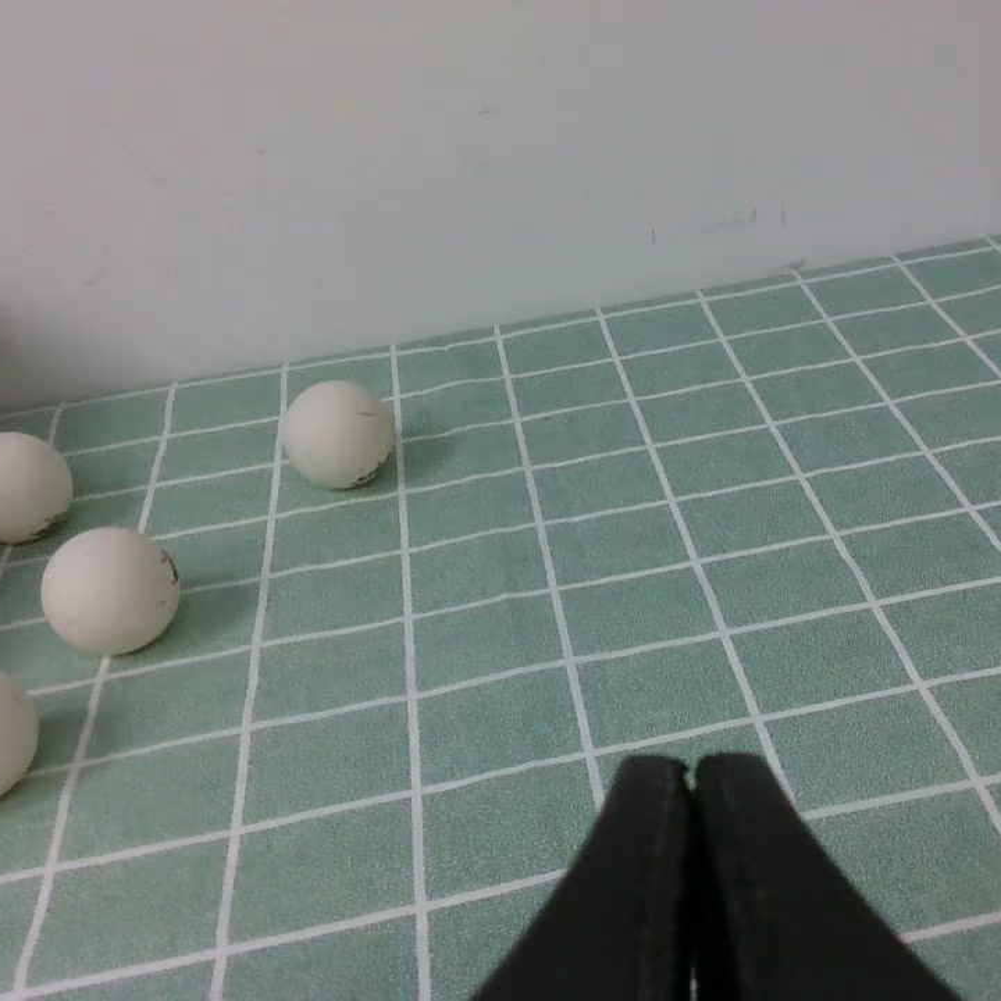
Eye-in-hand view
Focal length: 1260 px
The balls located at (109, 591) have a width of 4.0 cm.
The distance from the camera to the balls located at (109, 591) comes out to 39.0 cm.
